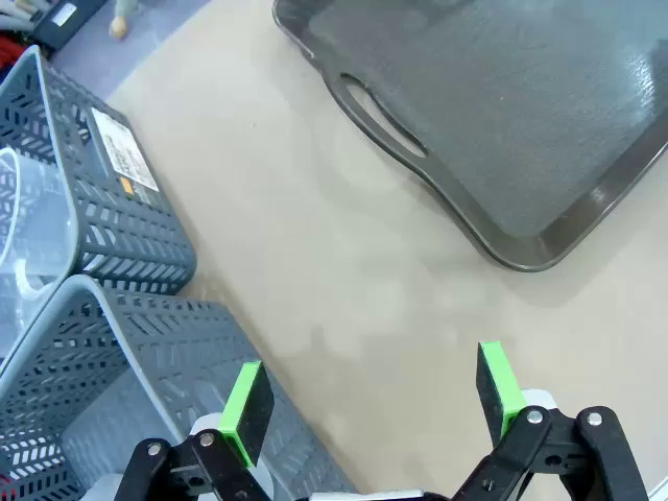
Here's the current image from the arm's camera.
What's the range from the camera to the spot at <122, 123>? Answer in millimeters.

The camera is 297mm from the spot at <122, 123>.

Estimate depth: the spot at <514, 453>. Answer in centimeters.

I'd say 7.1cm.

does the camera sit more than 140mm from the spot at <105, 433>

yes

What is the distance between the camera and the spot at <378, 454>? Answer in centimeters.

23.5cm.

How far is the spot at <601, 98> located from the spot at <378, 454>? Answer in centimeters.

They're about 30.2cm apart.

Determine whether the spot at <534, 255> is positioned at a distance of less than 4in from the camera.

no

